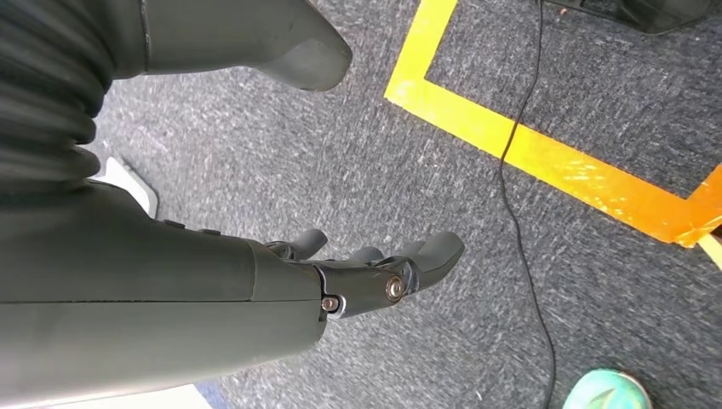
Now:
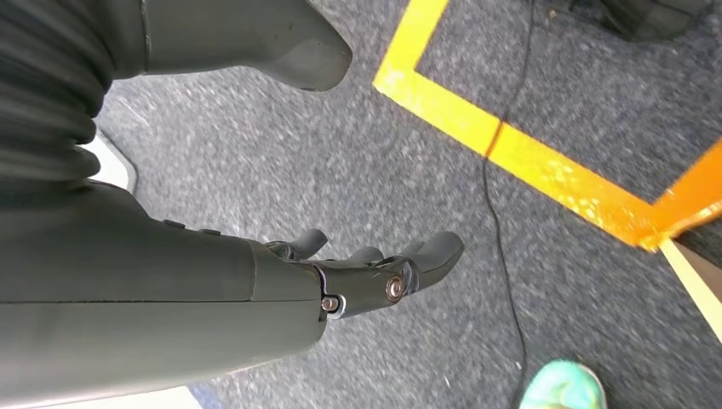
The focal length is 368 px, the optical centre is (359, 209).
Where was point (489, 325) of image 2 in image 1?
[519, 334]
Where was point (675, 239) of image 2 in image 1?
[716, 234]
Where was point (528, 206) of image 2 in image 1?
[552, 208]
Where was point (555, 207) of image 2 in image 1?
[581, 207]
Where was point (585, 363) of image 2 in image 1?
[627, 371]
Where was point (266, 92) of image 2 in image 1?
[279, 111]
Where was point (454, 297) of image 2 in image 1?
[480, 307]
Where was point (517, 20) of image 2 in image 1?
[526, 20]
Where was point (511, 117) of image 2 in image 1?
[527, 118]
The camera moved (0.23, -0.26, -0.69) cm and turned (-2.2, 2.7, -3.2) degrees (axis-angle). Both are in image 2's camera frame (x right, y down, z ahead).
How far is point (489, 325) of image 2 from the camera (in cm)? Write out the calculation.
In image 1: (519, 334)
Lens distortion: small
With the camera's turn undone = (519, 334) rotated by (2.2, -2.7, 3.2) degrees = (490, 324)
Disparity in x = 490 - 489 = 1 px, too small to triangulate
Estimated depth ~ 68.7 cm
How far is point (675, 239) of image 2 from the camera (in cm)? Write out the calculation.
In image 1: (716, 234)
Lens distortion: small
With the camera's turn undone = (716, 234) rotated by (2.2, -2.7, 3.2) degrees = (681, 238)
Disparity in x = 681 - 675 = 6 px, too small to triangulate
Estimated depth ~ 51.7 cm
